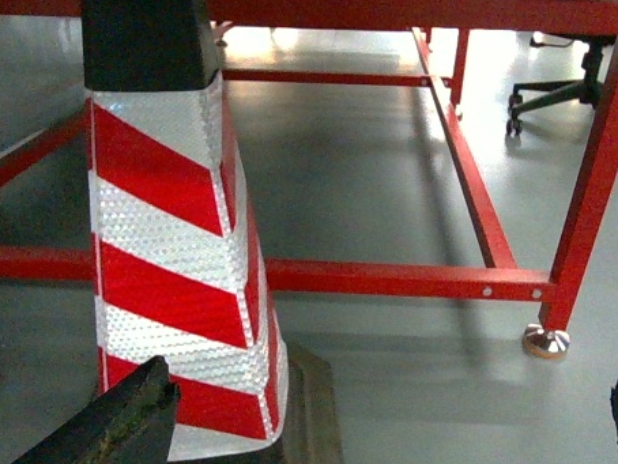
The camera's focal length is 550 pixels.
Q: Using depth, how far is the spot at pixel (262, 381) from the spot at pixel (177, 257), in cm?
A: 17 centimeters
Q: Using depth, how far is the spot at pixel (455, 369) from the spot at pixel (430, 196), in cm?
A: 67 centimeters
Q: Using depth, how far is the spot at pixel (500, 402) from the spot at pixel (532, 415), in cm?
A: 5 centimeters
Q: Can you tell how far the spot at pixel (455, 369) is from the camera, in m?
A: 0.89 meters
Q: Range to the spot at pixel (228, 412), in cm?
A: 61 centimeters
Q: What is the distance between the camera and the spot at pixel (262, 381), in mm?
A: 604 millimeters
